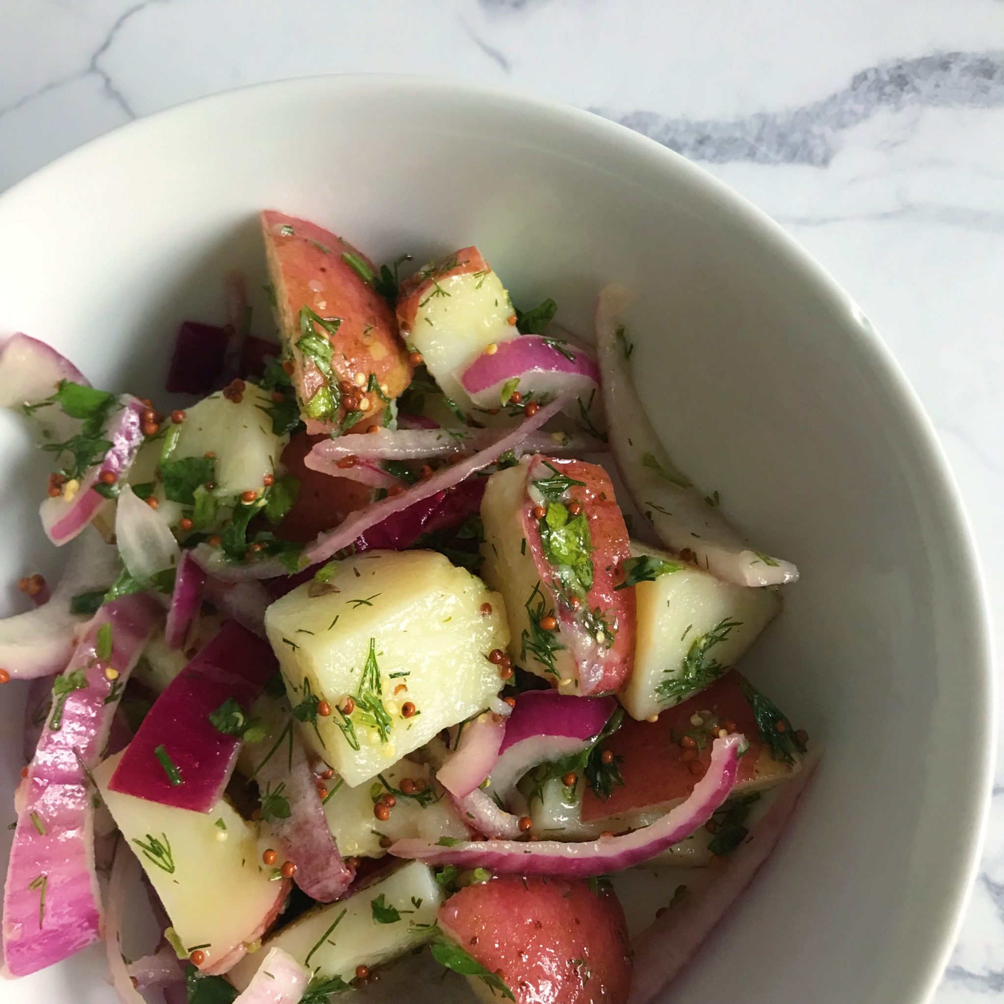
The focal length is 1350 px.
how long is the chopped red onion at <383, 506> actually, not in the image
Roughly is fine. 63 millimetres
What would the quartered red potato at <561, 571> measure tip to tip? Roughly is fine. 39 millimetres
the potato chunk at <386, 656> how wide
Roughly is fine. 30 millimetres
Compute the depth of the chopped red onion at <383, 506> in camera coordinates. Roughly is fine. 216 millimetres
